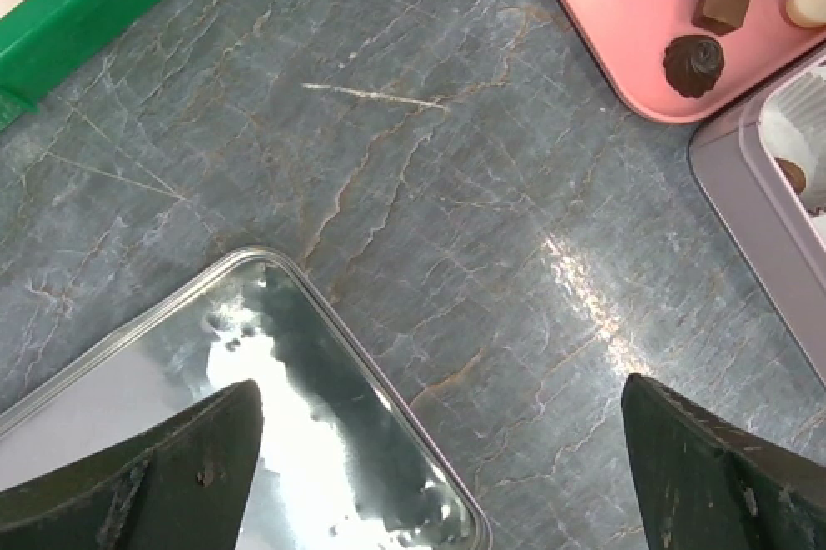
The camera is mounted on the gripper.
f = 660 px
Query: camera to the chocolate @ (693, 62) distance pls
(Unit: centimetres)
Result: Maybe 30.5cm.
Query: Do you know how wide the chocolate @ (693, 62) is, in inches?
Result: Something like 1.1in.
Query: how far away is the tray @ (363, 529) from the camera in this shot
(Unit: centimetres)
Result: It's roughly 30.5cm from the lens.
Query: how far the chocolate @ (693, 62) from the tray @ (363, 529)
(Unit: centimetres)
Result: approx 26.8cm
